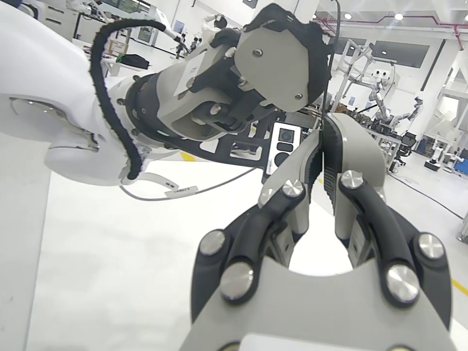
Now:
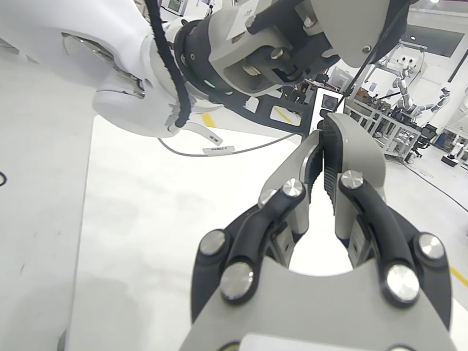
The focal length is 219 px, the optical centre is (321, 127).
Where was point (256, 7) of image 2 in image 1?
[200, 64]
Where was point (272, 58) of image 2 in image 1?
[211, 113]
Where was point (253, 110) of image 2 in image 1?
[212, 150]
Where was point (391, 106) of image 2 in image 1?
[371, 118]
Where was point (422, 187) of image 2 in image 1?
[409, 194]
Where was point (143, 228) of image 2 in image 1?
[105, 283]
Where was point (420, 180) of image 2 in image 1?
[406, 188]
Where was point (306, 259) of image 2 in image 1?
hidden
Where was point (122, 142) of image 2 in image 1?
[83, 189]
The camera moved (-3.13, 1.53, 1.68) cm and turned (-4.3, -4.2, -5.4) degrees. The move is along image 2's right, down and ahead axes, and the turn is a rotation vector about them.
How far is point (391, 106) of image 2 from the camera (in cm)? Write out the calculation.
Match in image 1: (371, 118)
Lens distortion: small
Without the rotation = (371, 118) rotated by (4.3, 4.2, 5.4) degrees = (390, 107)
Disparity in x = 390 − 391 = -1 px, too small to triangulate
Depth ≈ 435.5 cm
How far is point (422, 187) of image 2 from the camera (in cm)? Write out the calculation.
Match in image 1: (409, 194)
Lens distortion: small
Without the rotation = (409, 194) rotated by (4.3, 4.2, 5.4) degrees = (420, 187)
Disparity in x = 420 − 422 = -2 px, too small to triangulate
Depth ≈ 363.3 cm
